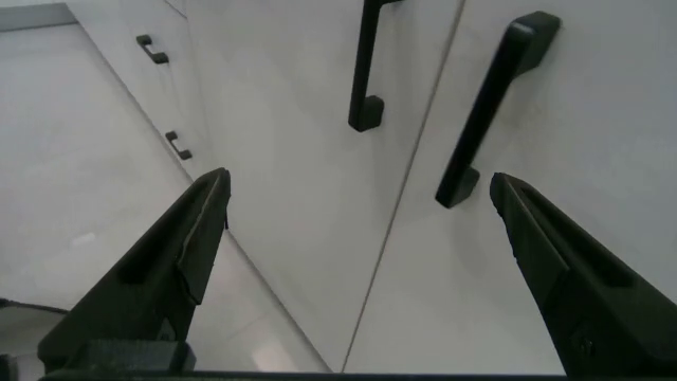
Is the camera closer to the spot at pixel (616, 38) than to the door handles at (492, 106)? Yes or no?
Yes
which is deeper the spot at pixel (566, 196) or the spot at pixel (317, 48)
The spot at pixel (317, 48)
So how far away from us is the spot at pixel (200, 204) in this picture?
0.101 metres
